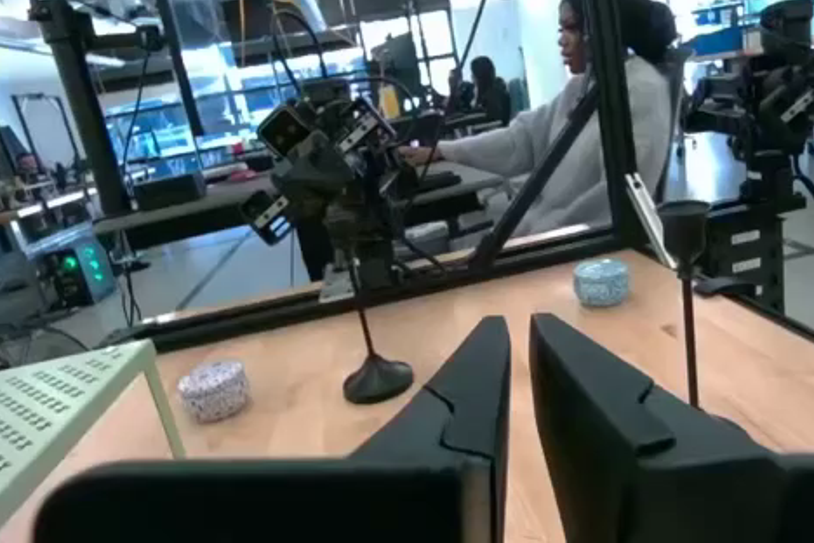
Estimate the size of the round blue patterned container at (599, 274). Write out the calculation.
Actual span ≈ 5.8 cm
Edge pixels: (574, 281), (628, 281)
Apparent span = 628 − 574 = 54 px
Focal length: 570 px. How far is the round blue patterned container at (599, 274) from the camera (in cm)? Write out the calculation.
Distance = focal length × actual span ÷ apparent span = 570 × 5.8 ÷ 54 = 61.2 cm
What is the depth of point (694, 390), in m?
0.37
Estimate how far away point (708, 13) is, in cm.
437.4
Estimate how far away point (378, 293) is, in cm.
76.2
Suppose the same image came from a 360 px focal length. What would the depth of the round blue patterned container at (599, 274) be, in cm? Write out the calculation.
Distance = focal length × actual span ÷ apparent span = 360 × 5.8 ÷ 54 = 38.7 cm
